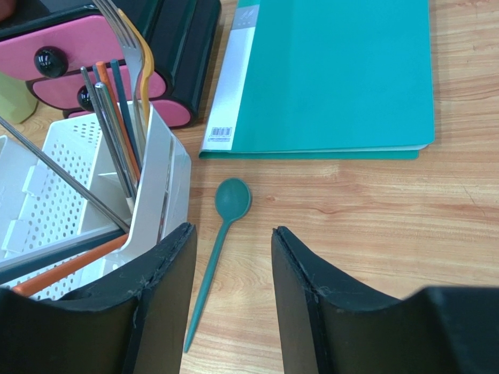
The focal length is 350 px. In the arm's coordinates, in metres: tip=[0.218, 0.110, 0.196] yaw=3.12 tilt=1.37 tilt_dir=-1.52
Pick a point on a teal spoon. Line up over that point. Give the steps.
Teal spoon: at (219, 232)
Where the gripper would land: (306, 301)
Offset right in the picture ≈ -0.084 m
Offset up in the picture ≈ 0.074 m
Picture right, in the arm's axes = (cos(yaw), sin(yaw)) = (cos(3.12), sin(3.12)) = (-1.000, 0.022)
Picture up, in the arm's axes = (-sin(yaw), cos(yaw)) = (-0.022, -1.000)
Move = offset right × picture right + offset up × picture up = -0.084 × (-1.000, 0.022) + 0.074 × (-0.022, -1.000) = (0.082, -0.076) m
Target = tip + move = (0.218, 0.110) + (0.082, -0.076) = (0.300, 0.034) m
Length of the move = √(0.082² + (-0.076)²) = 0.112 m
Lined up to begin with (within 0.02 m)? 0.112 ≥ 0.02, so no
